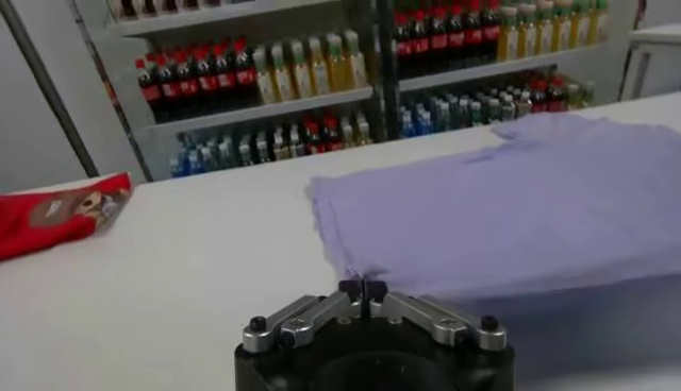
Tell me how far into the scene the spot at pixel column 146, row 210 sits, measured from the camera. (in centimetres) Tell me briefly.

The camera sees the spot at pixel column 146, row 210 at a depth of 57.6cm.

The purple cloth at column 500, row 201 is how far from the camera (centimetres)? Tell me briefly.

The distance between the lens and the purple cloth at column 500, row 201 is 45.0cm.

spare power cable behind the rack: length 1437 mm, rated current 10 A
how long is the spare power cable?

The spare power cable is 1437 mm long.

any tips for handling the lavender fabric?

Pinch it by an edge or corner and move it slowly so it doesn't bunch up.

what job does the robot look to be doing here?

Folding or spreading out a garment

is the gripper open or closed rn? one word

Closed

